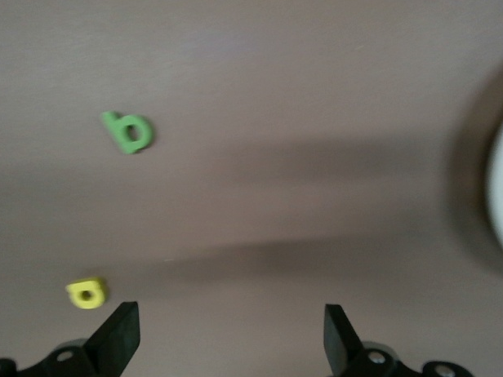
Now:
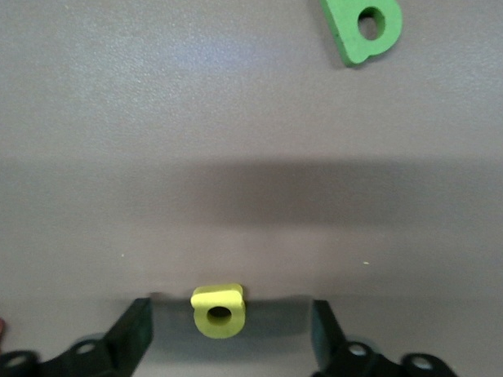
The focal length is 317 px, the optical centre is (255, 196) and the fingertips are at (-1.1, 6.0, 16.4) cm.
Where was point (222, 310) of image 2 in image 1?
[89, 292]
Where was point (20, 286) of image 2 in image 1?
out of view
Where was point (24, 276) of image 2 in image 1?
out of view
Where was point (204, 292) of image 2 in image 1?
[73, 283]
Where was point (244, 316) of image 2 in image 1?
[104, 294]
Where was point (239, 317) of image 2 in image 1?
[98, 296]
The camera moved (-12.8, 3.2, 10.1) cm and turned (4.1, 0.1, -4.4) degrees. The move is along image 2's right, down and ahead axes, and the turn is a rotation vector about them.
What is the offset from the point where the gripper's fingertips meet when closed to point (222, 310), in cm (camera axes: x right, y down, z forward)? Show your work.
Same point in image 1: (89, 292)
Lens distortion: small
Without the rotation = (89, 292) rotated by (-4.1, -0.1, 4.4) degrees = (76, 304)
Shift in x = 76 - 222 = -146 px
Pixels from centre = 76 - 255 = -179 px
Depth = (focal length * move right - pixels from centre * move ahead) / shift = (317 * (-12.8) - (-179) * 10.1) / (-146) = (-4057.6 - (-1807.9)) / (-146) = -2249.7 / (-146) = 15.4 cm
Right of the camera = (x - centre x) * depth / focal length = (222 - 255) * 15.4 / 317 = -1.6 cm
Down from the camera = (y - centre y) * depth / focal length = (310 - 196) * 15.4 / 317 = 5.5 cm
From the fingertips = (right, down, depth) - fingertips = (-1.6, 5.5, 15.4) - (-1.1, 6.0, 16.4) = (-0.5, -0.5, -1.0) cm
Would the fingertips close on that exact spot? yes
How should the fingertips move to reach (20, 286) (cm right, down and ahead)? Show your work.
Same point in image 1: out of view, so can't triangulate
Depth by eye: about 15.3 cm
Right of the camera: about -11.5 cm
Down from the camera: about 4.4 cm
From the fingertips = (right, down, depth) - fingertips = (-11.5, 4.4, 15.3) - (-1.1, 6.0, 16.4) = (-10.4, -1.6, -1.1) cm
Would the fingertips close on that exact spot? no
